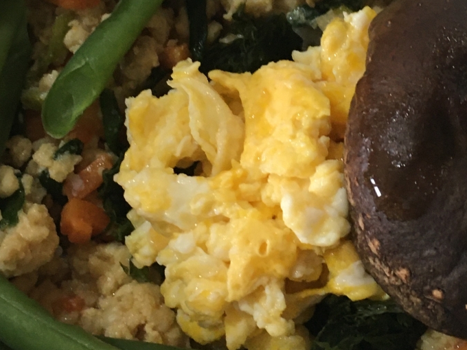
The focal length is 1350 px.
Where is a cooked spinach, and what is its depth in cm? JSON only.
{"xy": [360, 341], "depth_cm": 20.7}
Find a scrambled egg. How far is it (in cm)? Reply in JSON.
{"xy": [249, 194], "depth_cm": 20.9}
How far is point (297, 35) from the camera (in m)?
0.223
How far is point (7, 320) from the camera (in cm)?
20.3
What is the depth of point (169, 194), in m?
0.208
